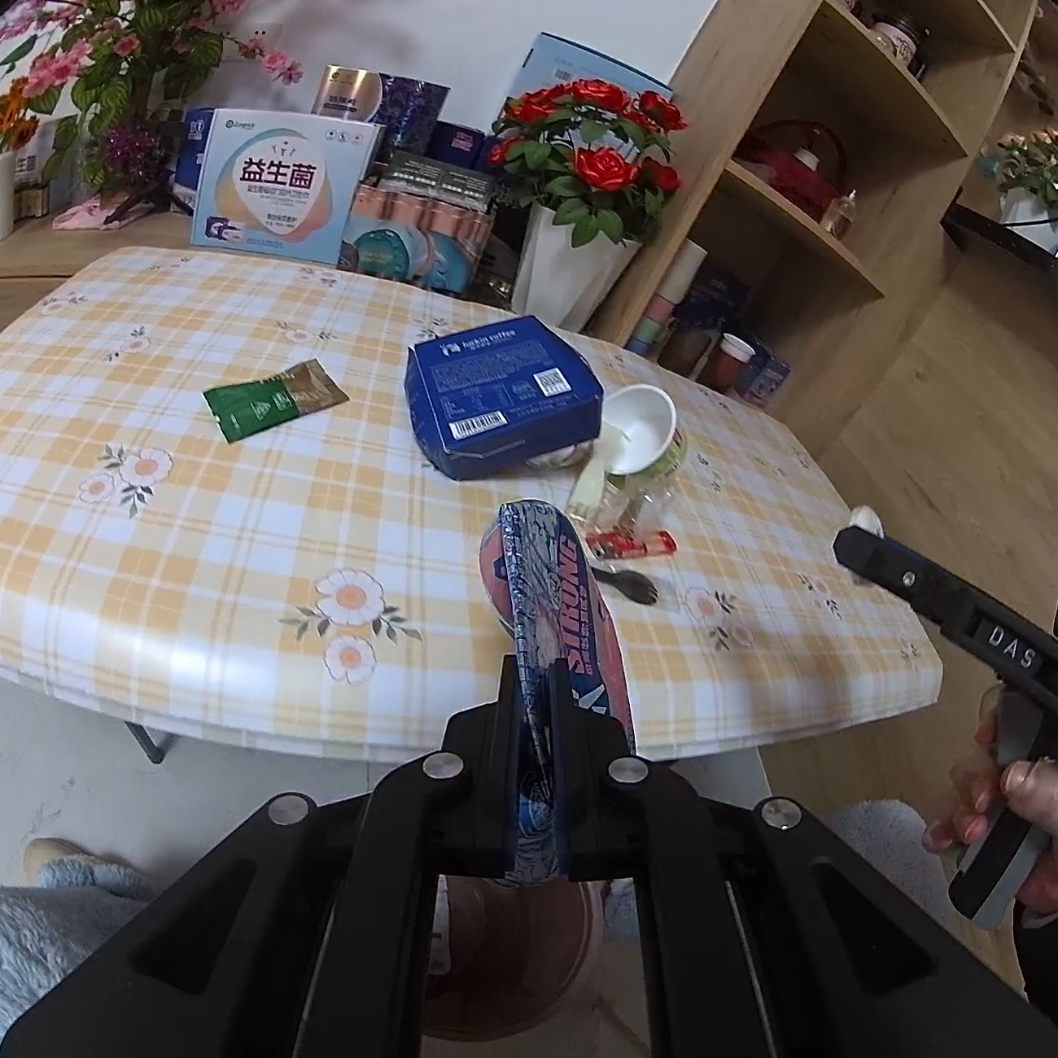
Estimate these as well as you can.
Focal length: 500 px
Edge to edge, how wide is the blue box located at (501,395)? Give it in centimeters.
around 14.5 cm

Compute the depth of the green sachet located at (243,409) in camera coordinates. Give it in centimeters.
around 31.4 cm

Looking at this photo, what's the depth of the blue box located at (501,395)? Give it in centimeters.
around 36.7 cm

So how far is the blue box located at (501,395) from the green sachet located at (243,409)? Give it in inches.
around 7.7 in

